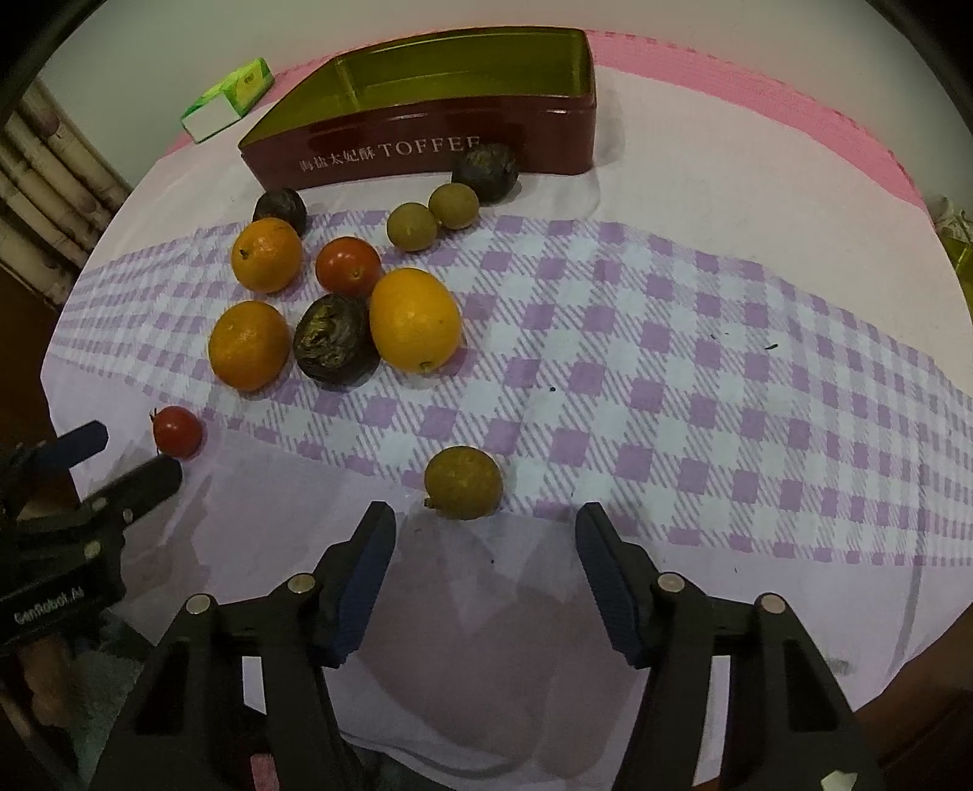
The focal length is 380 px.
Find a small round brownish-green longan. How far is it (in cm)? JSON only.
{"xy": [464, 482], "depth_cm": 11.6}
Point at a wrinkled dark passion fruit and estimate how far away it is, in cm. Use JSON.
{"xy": [333, 339], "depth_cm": 13.7}
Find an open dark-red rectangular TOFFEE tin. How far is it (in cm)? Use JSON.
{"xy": [426, 149], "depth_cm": 16.9}
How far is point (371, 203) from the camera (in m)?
0.19
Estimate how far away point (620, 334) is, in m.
0.14
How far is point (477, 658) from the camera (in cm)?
11.7
